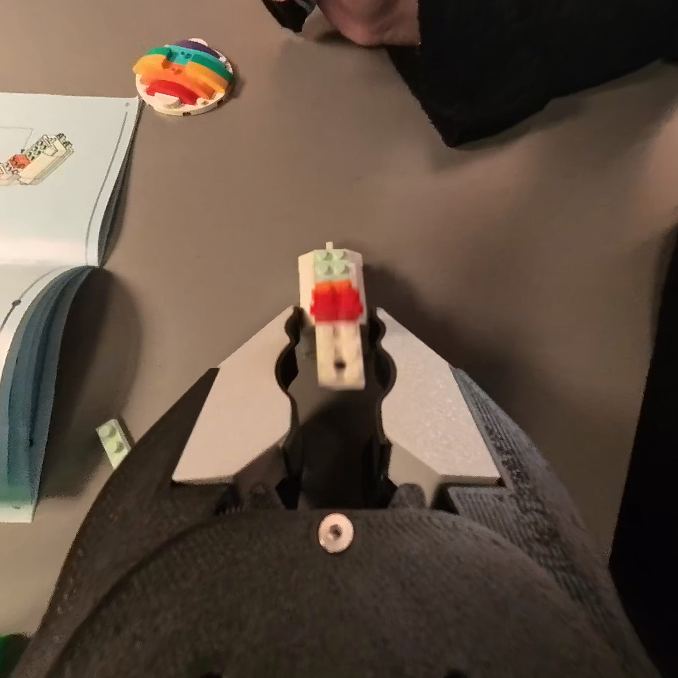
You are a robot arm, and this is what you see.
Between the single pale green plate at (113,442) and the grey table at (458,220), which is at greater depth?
The grey table.

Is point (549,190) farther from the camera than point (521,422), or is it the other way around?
Point (549,190).

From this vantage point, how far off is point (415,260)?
16.6 cm.

